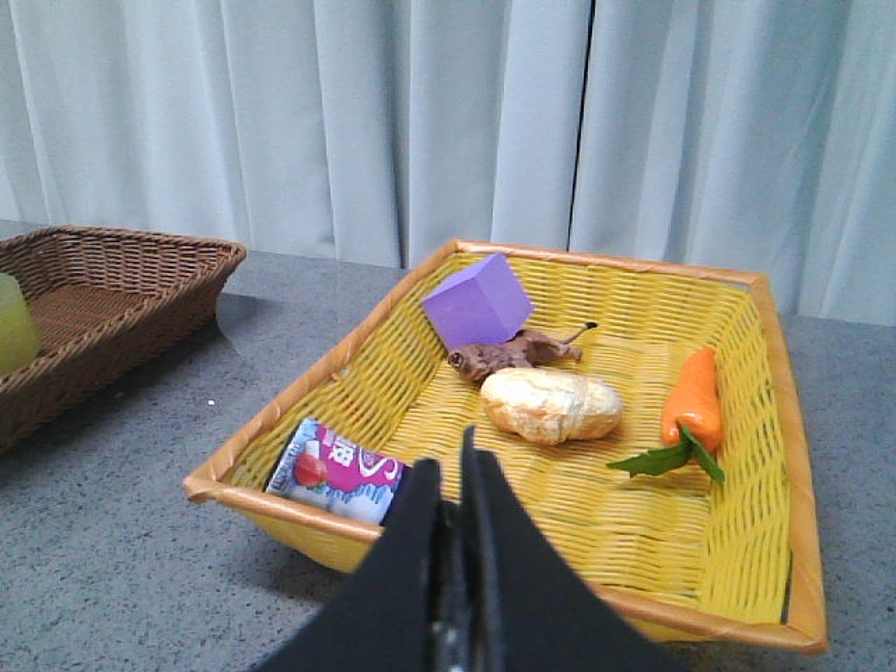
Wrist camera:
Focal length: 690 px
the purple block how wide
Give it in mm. Around 79 millimetres, I'd say.
